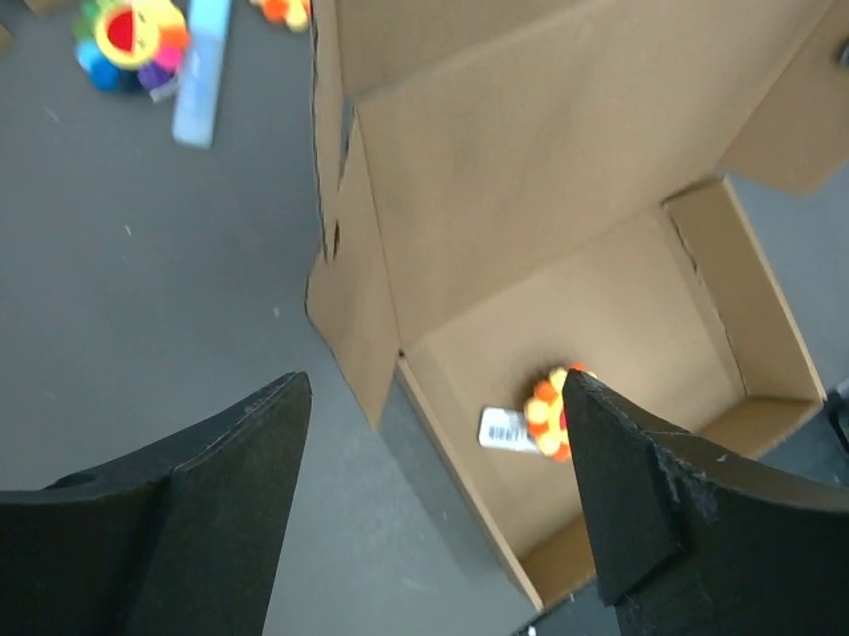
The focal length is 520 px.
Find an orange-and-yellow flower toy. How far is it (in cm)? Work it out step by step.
Location: (544, 410)
Edge pixels: (544, 453), (559, 367)
Size in the image = sqrt((559 - 544)**2 + (453 - 367)**2) = 87 px
Actual size ~ 6.2 cm
Depth = focal length * actual size / size in the image = 520 * 6.2 / 87 = 37.1 cm
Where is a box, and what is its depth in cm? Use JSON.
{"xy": [528, 215], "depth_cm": 26.3}
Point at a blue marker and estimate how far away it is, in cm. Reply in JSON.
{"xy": [193, 126], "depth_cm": 33.3}
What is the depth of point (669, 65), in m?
0.21
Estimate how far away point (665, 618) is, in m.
0.08
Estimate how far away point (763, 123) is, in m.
0.30
